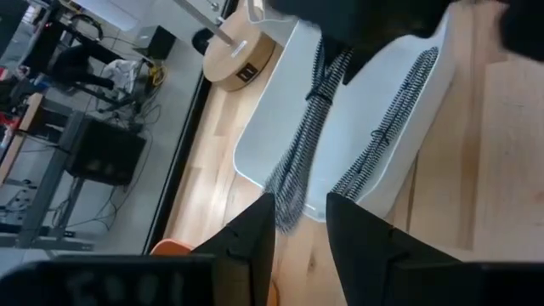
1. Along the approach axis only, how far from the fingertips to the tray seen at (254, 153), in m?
0.171 metres
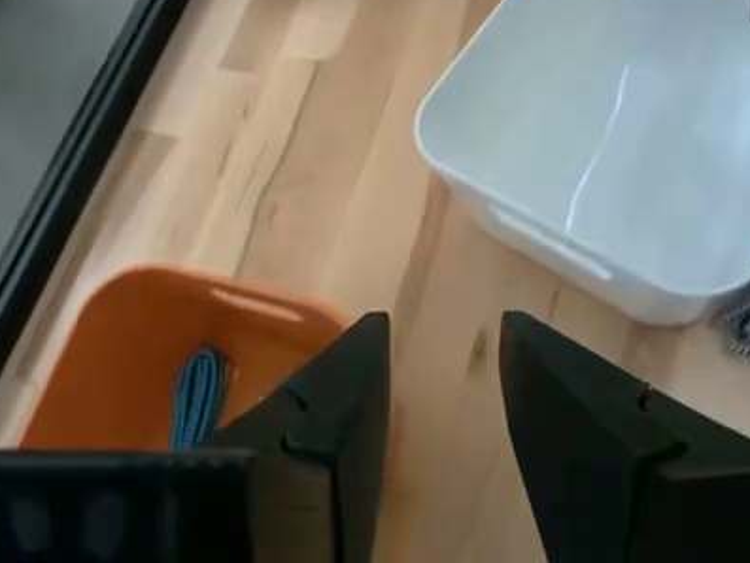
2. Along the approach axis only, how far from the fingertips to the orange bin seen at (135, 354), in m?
0.154 metres
